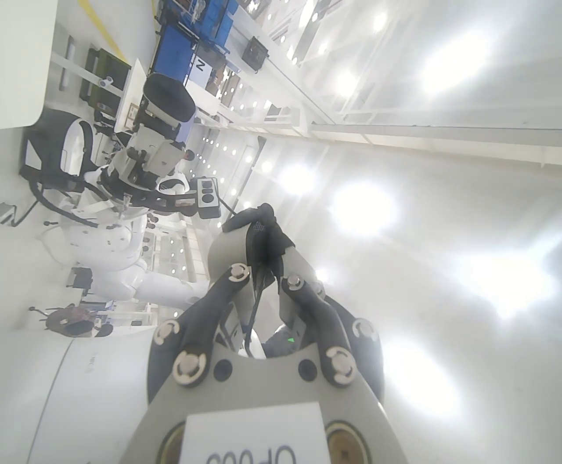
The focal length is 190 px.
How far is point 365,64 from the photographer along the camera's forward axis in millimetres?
4012

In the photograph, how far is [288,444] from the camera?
48 mm

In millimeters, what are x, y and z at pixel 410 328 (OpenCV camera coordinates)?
(1900, 1323, 2658)

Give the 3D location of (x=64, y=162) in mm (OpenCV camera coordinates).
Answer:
(-1776, -586, 1687)

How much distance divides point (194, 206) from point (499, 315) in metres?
3.260

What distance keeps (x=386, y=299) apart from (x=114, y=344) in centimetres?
339.3

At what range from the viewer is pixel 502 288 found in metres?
2.121

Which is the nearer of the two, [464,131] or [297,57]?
[464,131]

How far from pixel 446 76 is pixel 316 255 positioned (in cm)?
346.2

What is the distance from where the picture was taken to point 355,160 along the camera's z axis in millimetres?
3992

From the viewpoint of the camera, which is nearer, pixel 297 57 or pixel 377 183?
pixel 377 183

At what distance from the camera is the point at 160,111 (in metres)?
0.214

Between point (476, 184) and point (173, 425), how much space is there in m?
3.702

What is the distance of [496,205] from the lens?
7.623 feet

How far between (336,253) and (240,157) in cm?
509.7

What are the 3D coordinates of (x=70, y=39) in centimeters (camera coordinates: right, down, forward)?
(-183.6, -174.9, 179.2)

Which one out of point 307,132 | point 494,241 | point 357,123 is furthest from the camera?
point 307,132

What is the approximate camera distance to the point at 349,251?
3606 mm

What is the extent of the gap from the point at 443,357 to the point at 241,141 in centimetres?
742.7

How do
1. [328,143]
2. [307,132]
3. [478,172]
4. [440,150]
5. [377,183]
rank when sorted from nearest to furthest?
1. [478,172]
2. [440,150]
3. [377,183]
4. [328,143]
5. [307,132]

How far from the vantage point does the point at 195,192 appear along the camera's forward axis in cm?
32.4

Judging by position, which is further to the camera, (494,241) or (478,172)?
(478,172)

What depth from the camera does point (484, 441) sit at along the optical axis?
1.974 m
